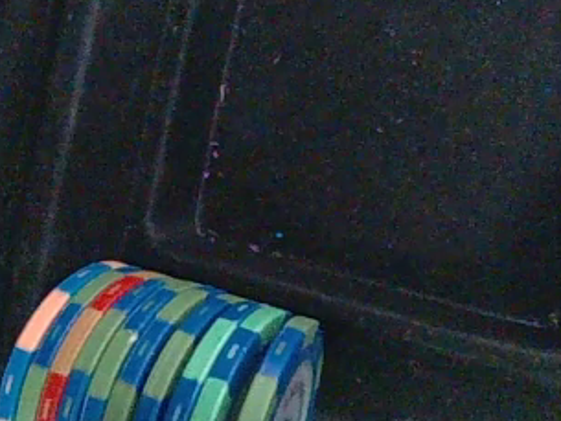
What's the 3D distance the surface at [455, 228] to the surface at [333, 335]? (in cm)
2.4 centimeters
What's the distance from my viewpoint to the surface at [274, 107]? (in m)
0.120 meters
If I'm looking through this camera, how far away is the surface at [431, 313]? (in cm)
10.7 centimeters
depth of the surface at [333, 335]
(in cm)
11.1 centimeters
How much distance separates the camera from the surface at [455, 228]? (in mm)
110 millimeters
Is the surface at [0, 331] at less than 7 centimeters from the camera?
no
